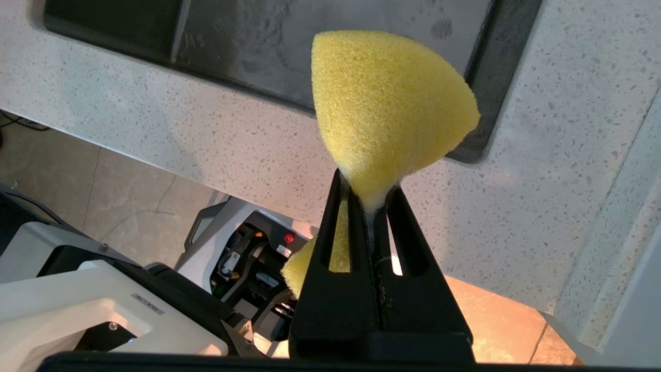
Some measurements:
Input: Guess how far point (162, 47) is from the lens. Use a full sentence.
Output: The distance from the camera to point (162, 47) comes out to 52.1 cm.
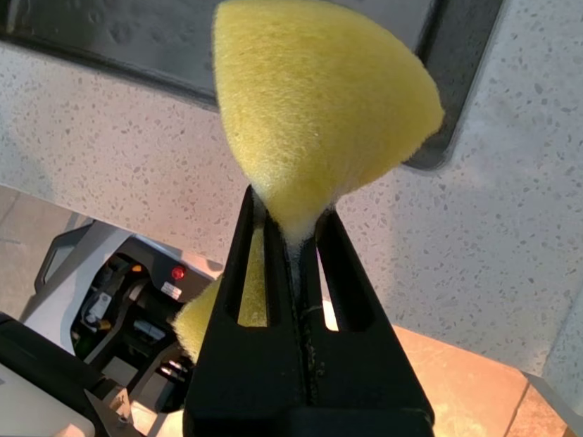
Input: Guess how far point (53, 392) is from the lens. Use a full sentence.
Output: The distance from the camera to point (53, 392) comes out to 38.2 cm.
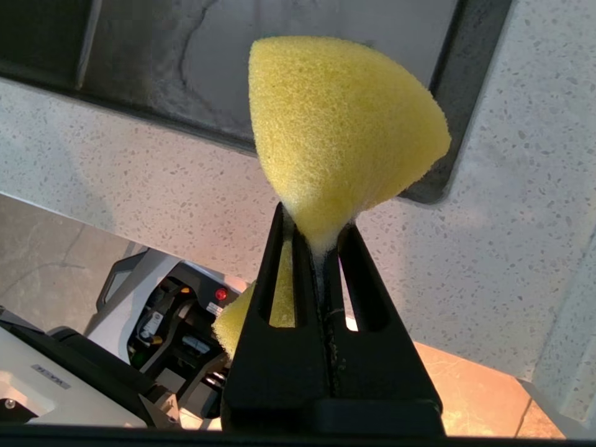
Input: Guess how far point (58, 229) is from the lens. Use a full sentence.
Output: The distance from the camera to point (58, 229) comes out to 136.1 cm.
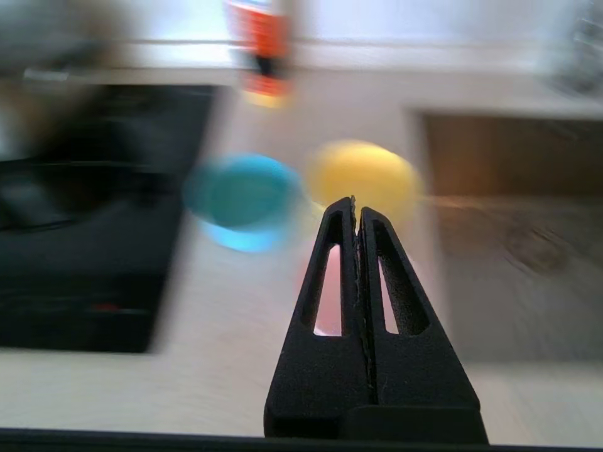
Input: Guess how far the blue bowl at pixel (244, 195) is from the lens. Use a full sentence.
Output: The distance from the camera to the blue bowl at pixel (244, 195) comes out to 51.2 cm.
